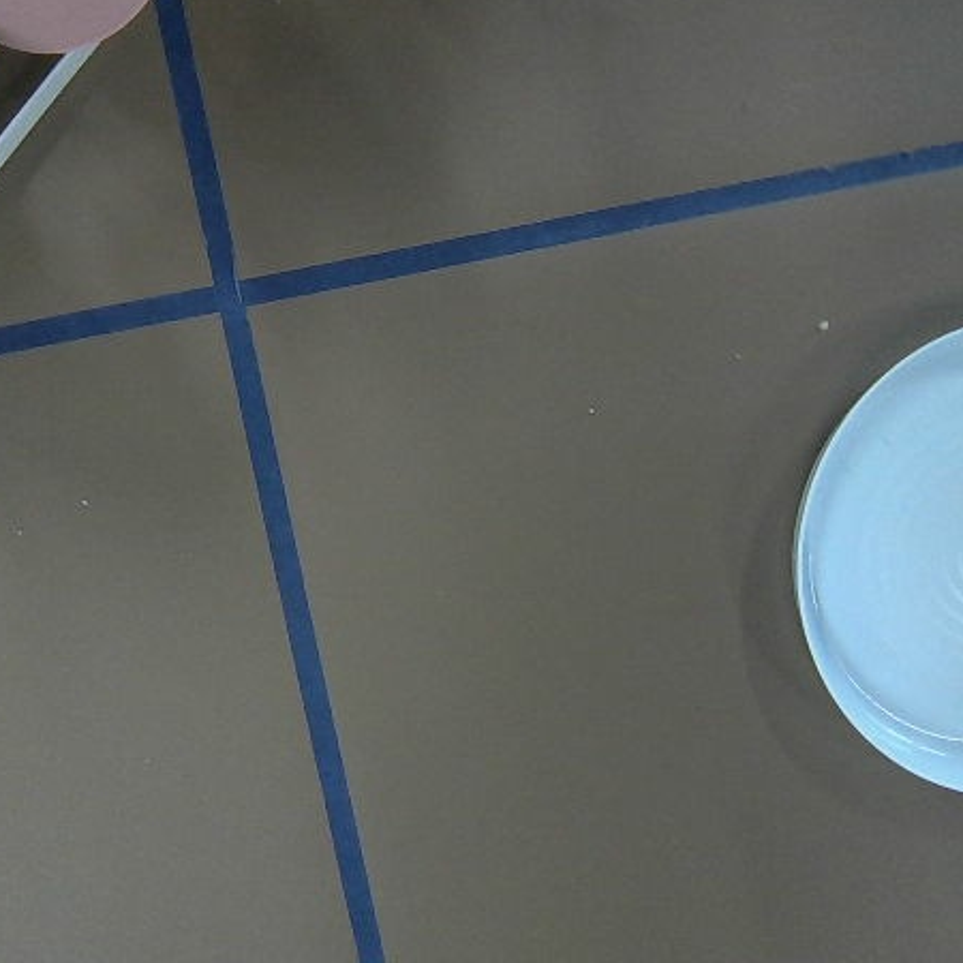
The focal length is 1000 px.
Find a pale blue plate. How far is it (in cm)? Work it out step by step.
Location: (961, 557)
Endpoints: (929, 343), (929, 780)
Size in pixels = 780 - 343 = 437 px
Actual size ~ 16.9 cm
Distance = focal length * actual size / size in pixels = 1000 * 16.9 / 437 = 38.7 cm
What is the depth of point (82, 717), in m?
0.364
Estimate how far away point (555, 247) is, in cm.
37.1
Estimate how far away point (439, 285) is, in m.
0.367
